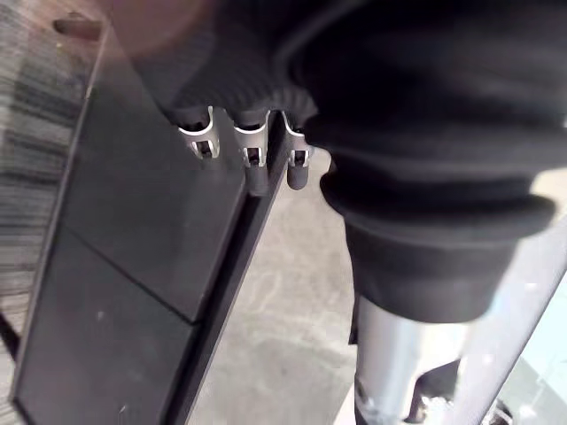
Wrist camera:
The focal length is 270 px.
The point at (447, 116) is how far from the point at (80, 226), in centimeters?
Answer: 50.1
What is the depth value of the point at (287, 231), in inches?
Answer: 10.5
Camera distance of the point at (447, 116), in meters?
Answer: 0.046
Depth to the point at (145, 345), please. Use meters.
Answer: 0.348
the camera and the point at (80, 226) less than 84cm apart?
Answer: yes
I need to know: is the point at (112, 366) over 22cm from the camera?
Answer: yes
